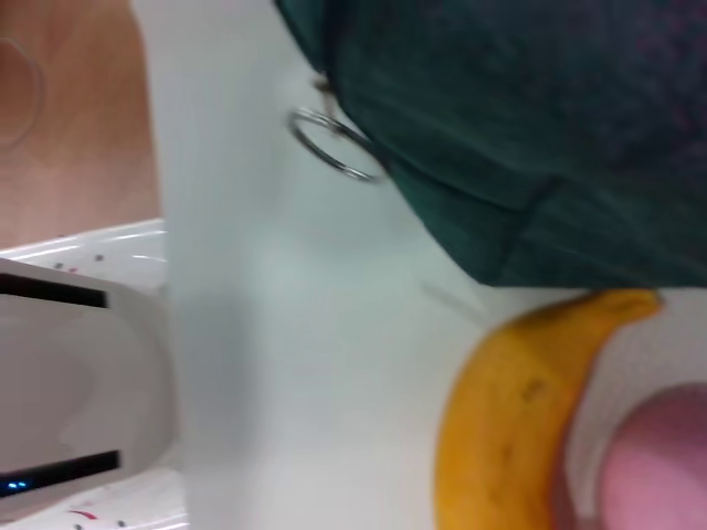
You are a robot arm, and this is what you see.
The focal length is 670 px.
Operator: Range to the point at 22,203?
Robot: Around 1135 millimeters
Operator: What's the range from the camera to the point at 55,54?
Robot: Around 1155 millimeters
Operator: For the log: distance between the point at 22,203 and the banana located at 497,432?
Robot: Around 1120 millimeters
